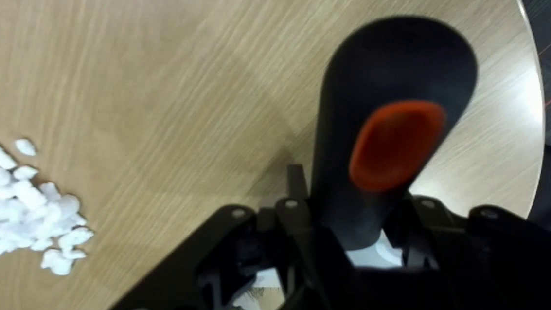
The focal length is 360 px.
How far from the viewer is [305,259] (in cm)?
9.2

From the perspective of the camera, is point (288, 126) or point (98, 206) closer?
point (288, 126)

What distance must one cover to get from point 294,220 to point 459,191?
0.284 meters

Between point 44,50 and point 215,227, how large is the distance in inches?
9.05

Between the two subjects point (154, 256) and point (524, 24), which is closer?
point (524, 24)

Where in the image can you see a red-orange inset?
(395, 143)

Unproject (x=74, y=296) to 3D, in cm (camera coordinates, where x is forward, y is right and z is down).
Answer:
(47.2, -26.5, 18.6)

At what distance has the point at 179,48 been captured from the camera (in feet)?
0.840

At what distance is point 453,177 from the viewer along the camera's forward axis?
33.4cm

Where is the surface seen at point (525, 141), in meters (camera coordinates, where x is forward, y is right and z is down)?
(0.306, 0.213, -0.011)

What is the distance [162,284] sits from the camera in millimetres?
88

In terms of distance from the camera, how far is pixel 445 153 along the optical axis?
315 millimetres

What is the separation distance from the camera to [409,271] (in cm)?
9.7

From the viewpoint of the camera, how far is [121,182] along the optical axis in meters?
0.342

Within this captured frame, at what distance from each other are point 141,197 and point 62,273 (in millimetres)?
175

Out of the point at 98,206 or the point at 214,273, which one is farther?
the point at 98,206

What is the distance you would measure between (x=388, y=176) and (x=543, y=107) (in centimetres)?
25.5

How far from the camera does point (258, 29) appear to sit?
0.811 feet
